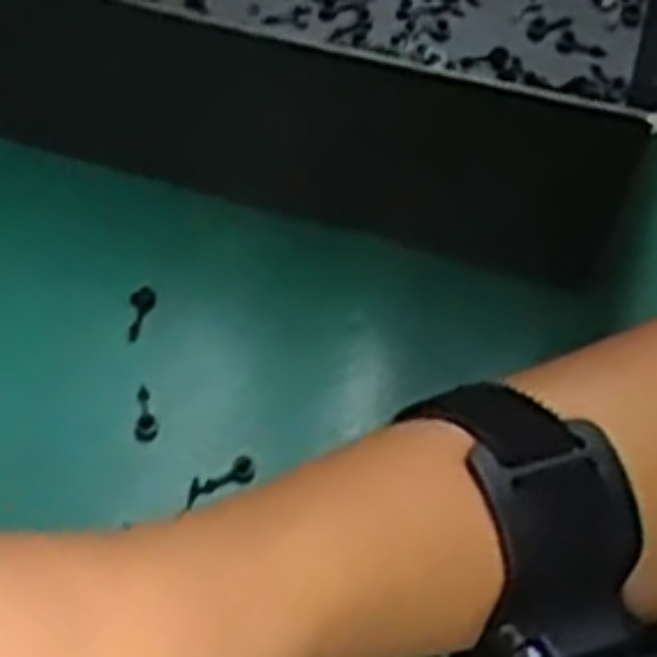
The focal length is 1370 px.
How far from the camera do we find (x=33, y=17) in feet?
1.32

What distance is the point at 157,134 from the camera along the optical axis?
0.43 meters

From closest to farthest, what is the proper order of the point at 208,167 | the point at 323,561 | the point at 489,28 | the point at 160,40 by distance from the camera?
the point at 323,561, the point at 160,40, the point at 208,167, the point at 489,28

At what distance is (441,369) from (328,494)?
0.419 ft

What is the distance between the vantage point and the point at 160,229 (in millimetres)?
443

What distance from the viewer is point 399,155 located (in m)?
0.41

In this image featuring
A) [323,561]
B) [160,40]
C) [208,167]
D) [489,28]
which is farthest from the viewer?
[489,28]

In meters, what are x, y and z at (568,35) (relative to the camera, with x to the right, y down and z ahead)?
(0.086, -0.105, 0.493)

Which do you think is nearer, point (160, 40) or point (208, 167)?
point (160, 40)

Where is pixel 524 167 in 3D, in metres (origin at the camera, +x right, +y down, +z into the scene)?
(0.056, -0.046, 0.397)

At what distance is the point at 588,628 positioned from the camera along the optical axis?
1.062 feet

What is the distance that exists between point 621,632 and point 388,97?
0.15 meters

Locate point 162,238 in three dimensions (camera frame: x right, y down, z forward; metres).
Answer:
(-0.054, -0.029, 0.439)

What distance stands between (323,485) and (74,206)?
178 mm

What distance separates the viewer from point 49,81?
16.73 inches

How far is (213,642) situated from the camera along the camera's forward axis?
276mm

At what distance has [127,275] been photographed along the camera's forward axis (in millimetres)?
434

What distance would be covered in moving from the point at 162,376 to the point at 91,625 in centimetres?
15.8

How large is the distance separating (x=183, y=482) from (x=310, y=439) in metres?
0.04

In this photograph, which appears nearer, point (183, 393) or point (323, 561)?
point (323, 561)

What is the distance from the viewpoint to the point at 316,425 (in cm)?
41.7

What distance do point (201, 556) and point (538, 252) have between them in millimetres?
180

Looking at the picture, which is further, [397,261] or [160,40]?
[397,261]
